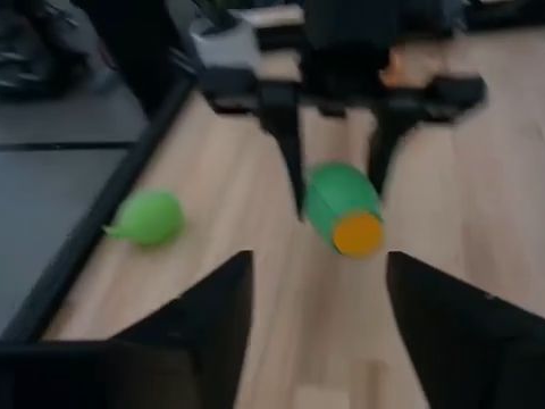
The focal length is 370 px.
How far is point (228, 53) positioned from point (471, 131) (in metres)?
0.370

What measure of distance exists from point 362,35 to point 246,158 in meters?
0.295

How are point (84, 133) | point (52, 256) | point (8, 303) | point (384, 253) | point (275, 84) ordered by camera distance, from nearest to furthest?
1. point (275, 84)
2. point (384, 253)
3. point (8, 303)
4. point (52, 256)
5. point (84, 133)

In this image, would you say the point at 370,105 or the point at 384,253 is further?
the point at 384,253

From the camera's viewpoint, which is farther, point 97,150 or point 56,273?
point 97,150

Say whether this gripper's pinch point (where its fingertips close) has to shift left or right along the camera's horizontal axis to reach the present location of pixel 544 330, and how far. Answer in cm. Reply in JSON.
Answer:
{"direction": "right", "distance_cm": 3.0}

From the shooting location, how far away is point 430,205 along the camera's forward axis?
1.182ft

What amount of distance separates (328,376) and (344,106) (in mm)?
200

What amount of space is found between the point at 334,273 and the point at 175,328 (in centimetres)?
28.4

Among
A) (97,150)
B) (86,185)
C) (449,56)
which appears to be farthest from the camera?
(97,150)

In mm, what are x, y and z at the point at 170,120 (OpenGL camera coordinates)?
(-152, 125, -561)

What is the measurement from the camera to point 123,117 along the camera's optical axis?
236.2cm

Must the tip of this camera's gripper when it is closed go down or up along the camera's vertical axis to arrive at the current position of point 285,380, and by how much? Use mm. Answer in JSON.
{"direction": "down", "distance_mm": 116}

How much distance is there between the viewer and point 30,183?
2.085 meters

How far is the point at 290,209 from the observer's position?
1.305ft

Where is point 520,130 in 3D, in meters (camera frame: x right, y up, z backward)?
(0.280, 0.084, -0.400)

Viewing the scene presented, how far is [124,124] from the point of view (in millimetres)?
2305

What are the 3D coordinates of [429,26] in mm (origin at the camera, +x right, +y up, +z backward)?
(243, 275, -556)

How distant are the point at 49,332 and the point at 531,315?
16.15 inches

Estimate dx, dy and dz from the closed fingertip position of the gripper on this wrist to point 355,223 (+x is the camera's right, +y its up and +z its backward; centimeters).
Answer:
(2.9, 1.0, -8.5)

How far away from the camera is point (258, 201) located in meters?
0.416

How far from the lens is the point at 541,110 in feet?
1.354

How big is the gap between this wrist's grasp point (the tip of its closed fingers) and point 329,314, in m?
0.216

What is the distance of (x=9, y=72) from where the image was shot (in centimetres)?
264.9

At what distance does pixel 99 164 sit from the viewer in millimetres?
2074

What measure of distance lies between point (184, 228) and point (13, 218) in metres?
1.919

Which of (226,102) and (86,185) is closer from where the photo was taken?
(226,102)
